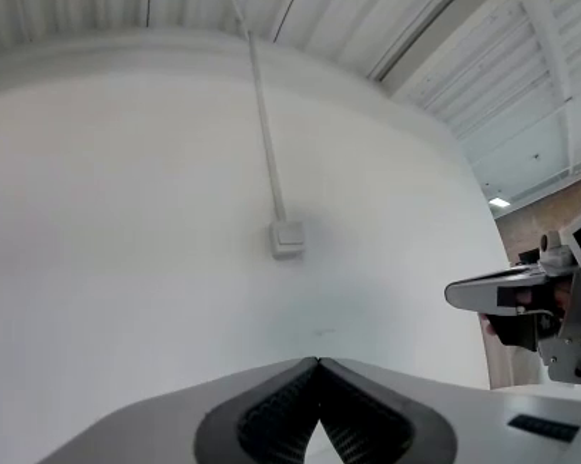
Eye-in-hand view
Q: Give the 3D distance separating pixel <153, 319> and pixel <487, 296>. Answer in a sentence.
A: I'd say 56 centimetres.
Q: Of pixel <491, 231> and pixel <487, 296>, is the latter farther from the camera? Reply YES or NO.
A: NO.
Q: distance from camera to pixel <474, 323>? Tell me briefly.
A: Looks like 79 centimetres.
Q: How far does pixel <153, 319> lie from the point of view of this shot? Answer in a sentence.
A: I'd say 41 centimetres.
